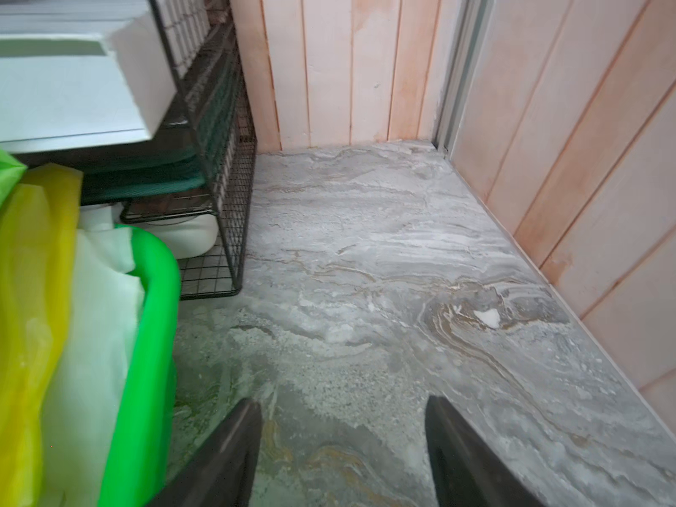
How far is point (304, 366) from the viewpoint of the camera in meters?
0.23

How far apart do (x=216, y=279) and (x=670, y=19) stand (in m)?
0.41

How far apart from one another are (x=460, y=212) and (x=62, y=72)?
35.8 centimetres

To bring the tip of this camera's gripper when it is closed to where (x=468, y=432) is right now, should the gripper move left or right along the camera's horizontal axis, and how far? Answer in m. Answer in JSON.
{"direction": "right", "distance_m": 0.028}

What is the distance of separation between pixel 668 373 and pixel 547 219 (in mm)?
163

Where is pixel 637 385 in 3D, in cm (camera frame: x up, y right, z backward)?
(-10.4, 25.4, -22.9)

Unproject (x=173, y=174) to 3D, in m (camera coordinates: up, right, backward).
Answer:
(0.053, -0.118, -0.209)

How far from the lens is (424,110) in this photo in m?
0.48

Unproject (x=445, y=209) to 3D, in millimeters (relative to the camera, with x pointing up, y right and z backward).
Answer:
(53, 139, -359)

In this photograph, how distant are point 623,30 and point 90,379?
0.43 meters

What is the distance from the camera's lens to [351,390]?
212 millimetres

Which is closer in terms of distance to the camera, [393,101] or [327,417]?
[327,417]

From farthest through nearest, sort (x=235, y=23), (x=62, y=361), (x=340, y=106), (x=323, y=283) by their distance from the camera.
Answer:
(x=340, y=106)
(x=235, y=23)
(x=323, y=283)
(x=62, y=361)

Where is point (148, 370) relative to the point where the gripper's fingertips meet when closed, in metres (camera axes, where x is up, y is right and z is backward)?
(-0.003, -0.096, -0.046)

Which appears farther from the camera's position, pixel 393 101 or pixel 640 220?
pixel 393 101

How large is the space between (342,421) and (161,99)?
0.706 ft

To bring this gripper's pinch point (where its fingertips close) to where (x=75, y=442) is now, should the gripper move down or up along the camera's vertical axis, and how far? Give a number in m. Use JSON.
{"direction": "down", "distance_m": 0.028}

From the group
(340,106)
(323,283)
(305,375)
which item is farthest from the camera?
(340,106)

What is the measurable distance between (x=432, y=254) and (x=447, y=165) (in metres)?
0.19

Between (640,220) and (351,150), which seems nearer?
(640,220)

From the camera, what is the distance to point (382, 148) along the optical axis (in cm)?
46.9

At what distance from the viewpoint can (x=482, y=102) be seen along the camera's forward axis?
402 millimetres

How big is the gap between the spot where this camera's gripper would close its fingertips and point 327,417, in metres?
0.12

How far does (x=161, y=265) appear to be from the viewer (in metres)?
0.18

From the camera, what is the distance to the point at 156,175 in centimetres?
20.8

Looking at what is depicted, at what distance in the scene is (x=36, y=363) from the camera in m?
0.13

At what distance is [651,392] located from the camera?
220mm
